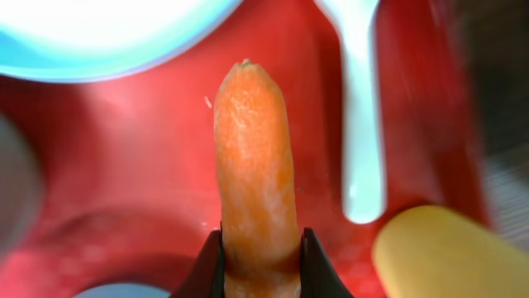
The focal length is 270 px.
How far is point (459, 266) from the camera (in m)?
0.108
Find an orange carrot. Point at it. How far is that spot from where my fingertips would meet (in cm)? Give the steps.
Where the fingertips would meet: at (262, 244), depth ≈ 9.5 cm
Orange carrot: at (252, 166), depth ≈ 6.8 cm
Ahead = object depth − fingertip depth = 6.8 − 9.5 = -2.7 cm
Right of the fingertips ≈ -0.2 cm
Down from the fingertips ≈ -2.9 cm
Distance = √(ahead² + right² + down²) = √((-2.7)² + (-0.2)² + (-2.9)²) = 4.0 cm
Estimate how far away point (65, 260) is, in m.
0.152
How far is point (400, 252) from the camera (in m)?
0.137
